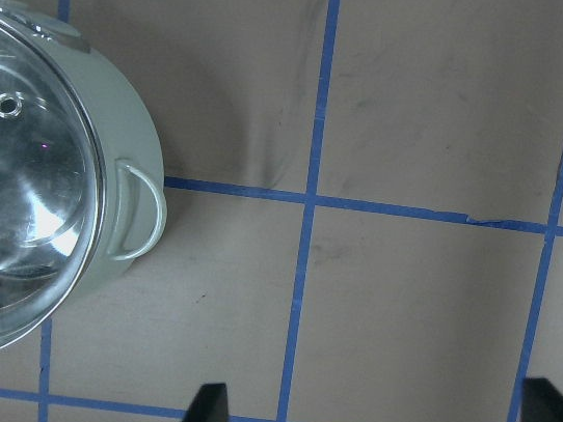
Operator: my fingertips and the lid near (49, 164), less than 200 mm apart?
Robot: No.
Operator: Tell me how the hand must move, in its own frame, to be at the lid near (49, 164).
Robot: 260 mm left / 77 mm up / 264 mm forward.
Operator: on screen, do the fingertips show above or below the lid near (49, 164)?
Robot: Below.
